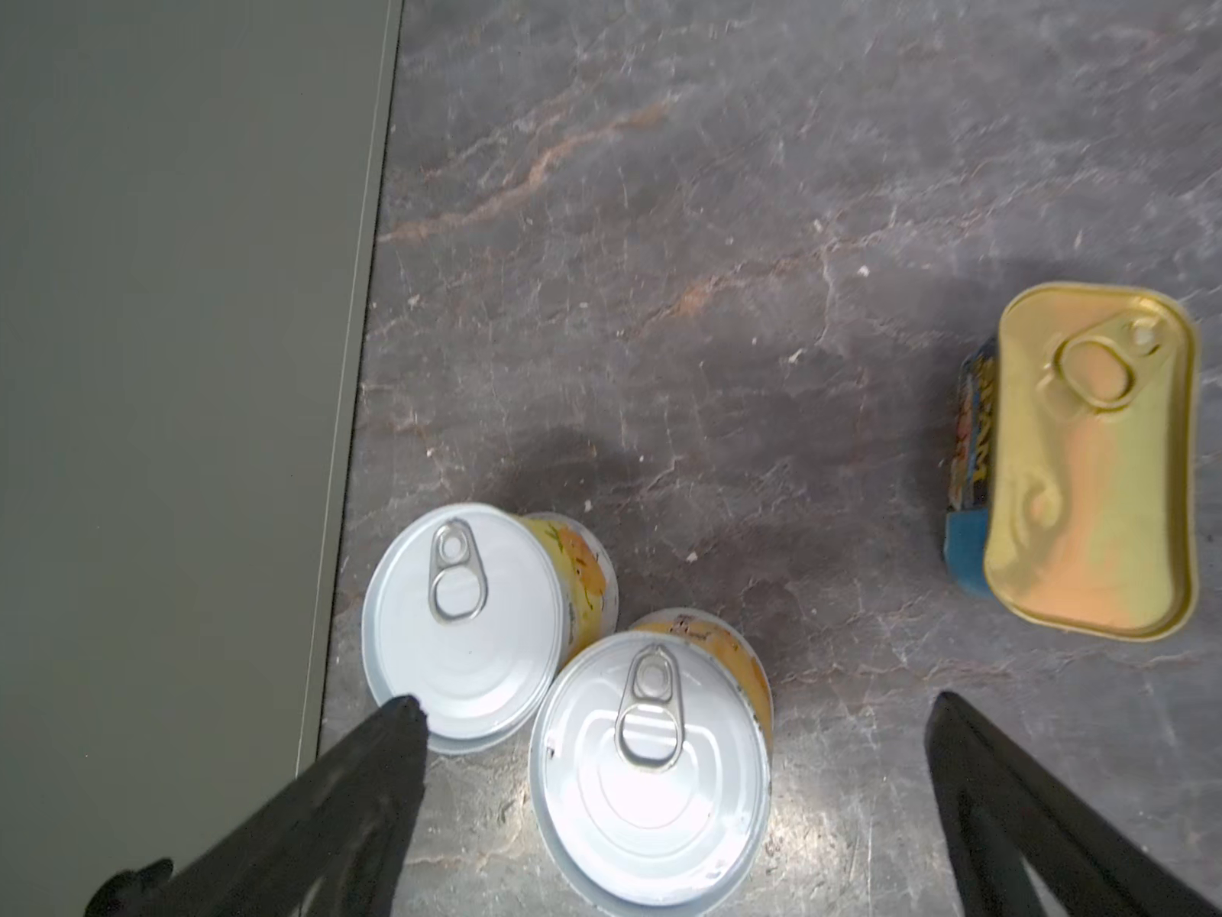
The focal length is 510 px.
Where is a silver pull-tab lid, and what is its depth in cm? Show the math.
Location: (651, 711)
Endpoints: (619, 707), (682, 707)
Size in the image = 682 - 619 = 63 px
Actual size ≈ 1.9 cm
Depth = focal length · actual size / size in the image = 510 · 1.9 / 63 = 15.4 cm
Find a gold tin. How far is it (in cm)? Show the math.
Location: (1088, 552)
Endpoints: (1087, 632), (1108, 287)
Size in the image = √((1108 - 1087)² + (632 - 287)²) = 346 px
Actual size ≈ 10.1 cm
Depth = focal length · actual size / size in the image = 510 · 10.1 / 346 = 14.9 cm
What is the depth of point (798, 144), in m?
0.25
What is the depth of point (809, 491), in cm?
21.8
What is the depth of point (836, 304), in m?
0.23
